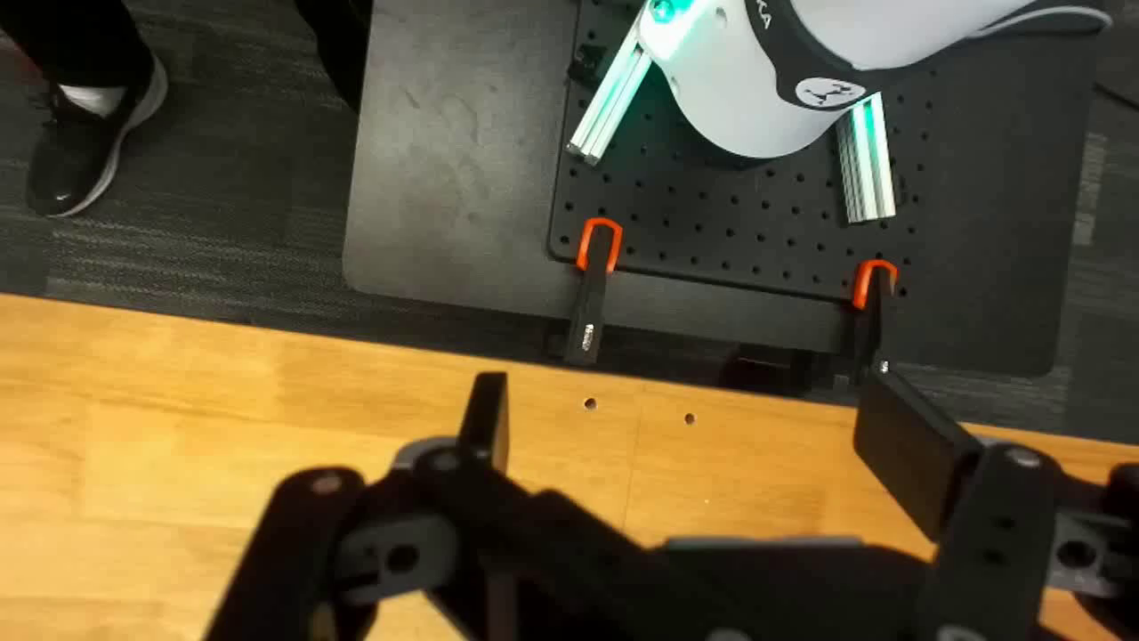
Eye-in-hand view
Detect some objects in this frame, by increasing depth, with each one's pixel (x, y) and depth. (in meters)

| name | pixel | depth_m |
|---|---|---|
| orange black clamp | [600, 246] | 0.501 |
| black perforated metal plate | [686, 208] | 0.517 |
| orange black clamp | [876, 282] | 0.533 |
| black sneaker | [75, 160] | 1.174 |

